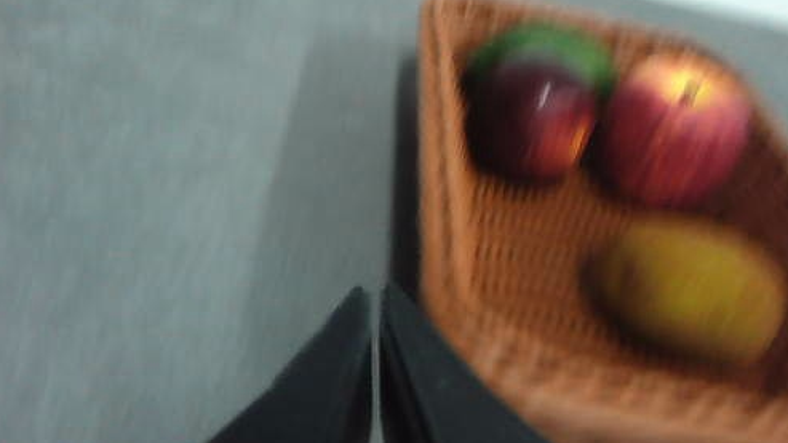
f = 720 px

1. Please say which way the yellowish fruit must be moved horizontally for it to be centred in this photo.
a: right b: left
b
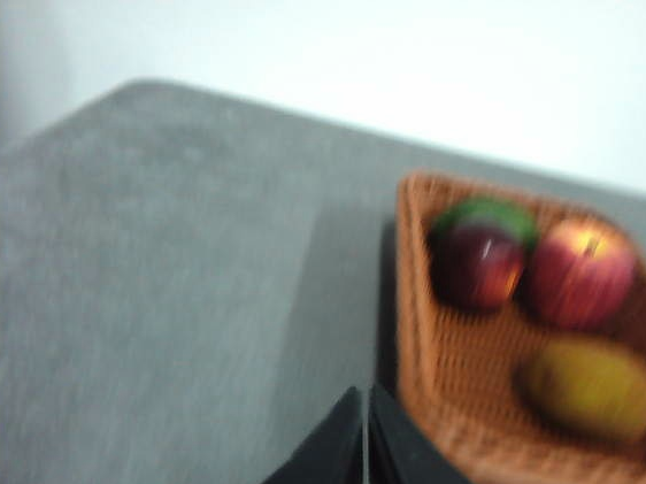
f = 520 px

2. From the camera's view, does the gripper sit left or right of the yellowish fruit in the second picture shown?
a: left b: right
a
